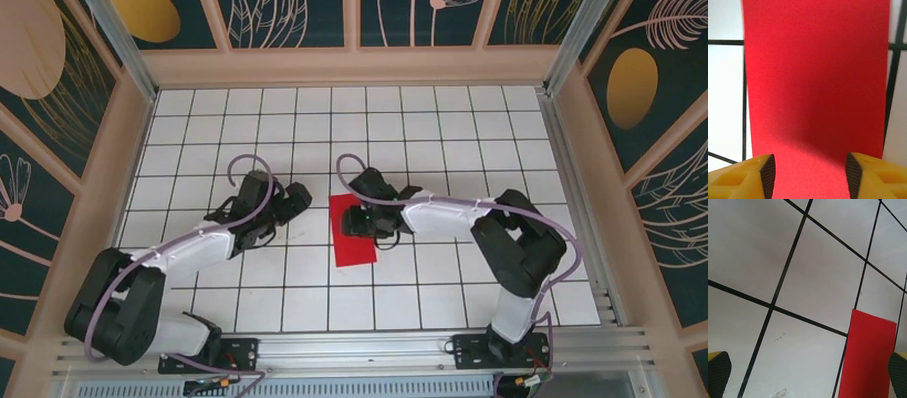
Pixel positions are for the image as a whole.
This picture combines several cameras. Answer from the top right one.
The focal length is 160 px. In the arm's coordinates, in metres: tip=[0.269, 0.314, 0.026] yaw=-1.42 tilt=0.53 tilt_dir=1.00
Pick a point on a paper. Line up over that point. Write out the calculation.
Paper: pixel (815, 83)
Where the gripper would land: (821, 149)
Error right in the image ≈ -0.003 m
Error up in the image ≈ 0.044 m
Image right, in the arm's axes = (cos(yaw), sin(yaw)) = (cos(-1.42), sin(-1.42)) = (0.150, -0.989)
Image up, in the arm's axes = (-sin(yaw), cos(yaw)) = (0.989, 0.150)
Move = error right × image right + error up × image up = -0.003 × (0.150, -0.989) + 0.044 × (0.989, 0.150) = (0.043, 0.010) m
New position = tip + move = (0.269, 0.314) + (0.043, 0.010) = (0.312, 0.324) m
Length of the move = √(0.043² + 0.010²) = 0.044 m
Lined up before the move (within 0.02 m)? 0.044 ≥ 0.02, so no
